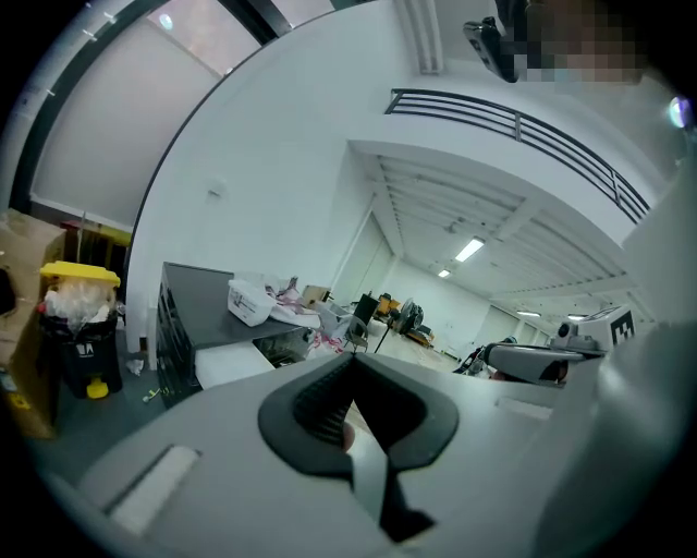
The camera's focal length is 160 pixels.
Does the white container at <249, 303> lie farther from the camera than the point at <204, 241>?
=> No
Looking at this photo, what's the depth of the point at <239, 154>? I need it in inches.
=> 30.2 inches
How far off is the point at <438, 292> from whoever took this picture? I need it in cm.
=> 516.0 centimeters
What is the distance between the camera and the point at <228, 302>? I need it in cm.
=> 45.6 centimeters
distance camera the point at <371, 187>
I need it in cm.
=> 232.1 centimeters
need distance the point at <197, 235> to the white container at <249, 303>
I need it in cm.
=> 80.7 centimeters
